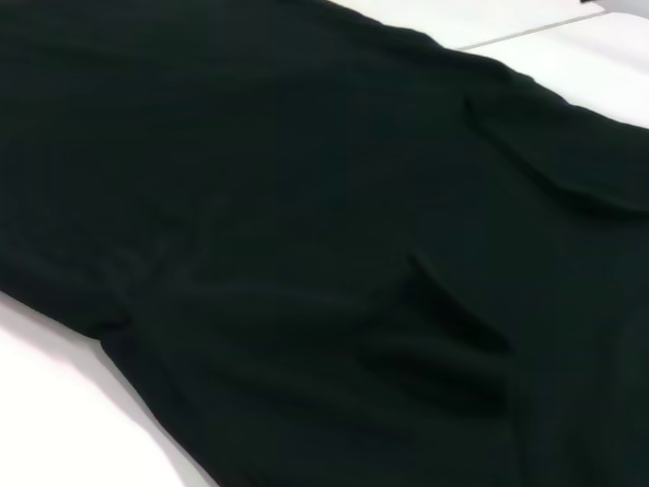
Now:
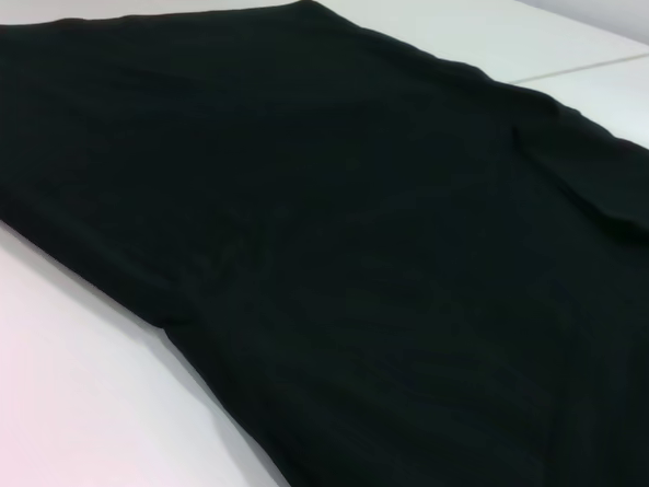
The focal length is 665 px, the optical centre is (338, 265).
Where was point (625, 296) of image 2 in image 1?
[585, 273]
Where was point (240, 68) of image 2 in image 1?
[174, 41]
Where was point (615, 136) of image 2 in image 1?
[569, 103]
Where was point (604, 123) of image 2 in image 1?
[558, 89]
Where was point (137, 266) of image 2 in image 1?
[62, 270]
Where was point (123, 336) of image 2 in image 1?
[47, 351]
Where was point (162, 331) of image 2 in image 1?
[97, 342]
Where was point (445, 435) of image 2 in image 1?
[406, 440]
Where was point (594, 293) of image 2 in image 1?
[554, 273]
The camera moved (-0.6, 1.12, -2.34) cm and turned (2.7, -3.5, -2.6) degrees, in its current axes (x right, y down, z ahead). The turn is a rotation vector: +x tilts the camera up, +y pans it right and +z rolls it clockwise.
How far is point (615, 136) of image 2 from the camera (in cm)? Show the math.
Match in image 1: (569, 103)
Lens distortion: small
With the camera's turn undone = (569, 103) rotated by (-2.7, 3.5, 2.6) degrees = (620, 144)
Shift in y = 144 − 136 = 8 px, too small to triangulate
Depth by eye ≈ 60.8 cm
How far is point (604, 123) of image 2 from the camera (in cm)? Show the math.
Match in image 1: (558, 89)
Lens distortion: small
With the camera's turn undone = (558, 89) rotated by (-2.7, 3.5, 2.6) degrees = (609, 130)
Shift in y = 130 − 123 = 7 px, too small to triangulate
Depth by eye ≈ 63.3 cm
